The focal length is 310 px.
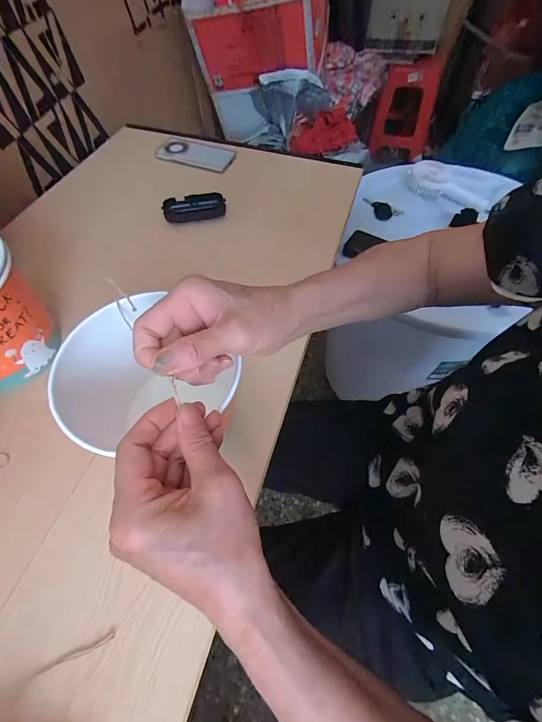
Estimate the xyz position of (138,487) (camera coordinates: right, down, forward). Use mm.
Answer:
(-76, 73, 181)

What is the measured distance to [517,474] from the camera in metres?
0.212

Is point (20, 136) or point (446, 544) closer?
point (446, 544)

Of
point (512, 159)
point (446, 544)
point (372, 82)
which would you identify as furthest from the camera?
point (512, 159)

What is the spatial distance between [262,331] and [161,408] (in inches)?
3.53

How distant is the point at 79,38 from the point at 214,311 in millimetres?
1319

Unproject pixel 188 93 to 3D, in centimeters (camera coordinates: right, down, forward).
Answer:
(-31.0, -101.1, 119.0)

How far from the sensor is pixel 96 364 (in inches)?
11.48

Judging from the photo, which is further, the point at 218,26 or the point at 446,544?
the point at 218,26

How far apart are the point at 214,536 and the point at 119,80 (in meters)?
1.518

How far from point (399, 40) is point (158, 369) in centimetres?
254.0

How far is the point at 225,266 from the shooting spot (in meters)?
0.857

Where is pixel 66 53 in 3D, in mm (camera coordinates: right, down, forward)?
(-443, -665, 681)

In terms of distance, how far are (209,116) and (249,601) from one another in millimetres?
1632

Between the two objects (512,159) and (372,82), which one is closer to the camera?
(372,82)

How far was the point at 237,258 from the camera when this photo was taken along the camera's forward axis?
2.788ft

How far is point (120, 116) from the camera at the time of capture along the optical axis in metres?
1.258

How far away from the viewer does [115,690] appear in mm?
275

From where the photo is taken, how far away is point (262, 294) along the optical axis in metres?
0.237

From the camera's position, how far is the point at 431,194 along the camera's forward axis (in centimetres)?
80.3

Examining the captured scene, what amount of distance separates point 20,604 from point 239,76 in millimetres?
1489

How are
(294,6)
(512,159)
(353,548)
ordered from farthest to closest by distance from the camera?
(512,159) > (294,6) > (353,548)

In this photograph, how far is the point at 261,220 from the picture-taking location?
77.6cm
